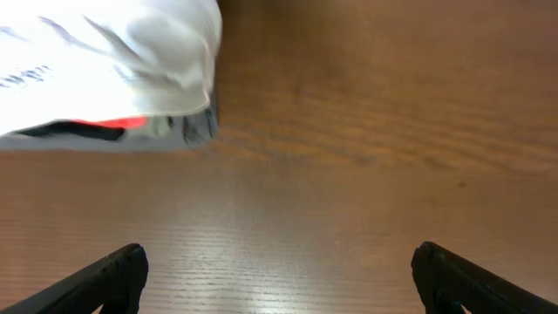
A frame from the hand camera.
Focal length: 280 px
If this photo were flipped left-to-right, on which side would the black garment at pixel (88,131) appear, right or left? right
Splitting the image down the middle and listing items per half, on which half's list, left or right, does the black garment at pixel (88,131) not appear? right
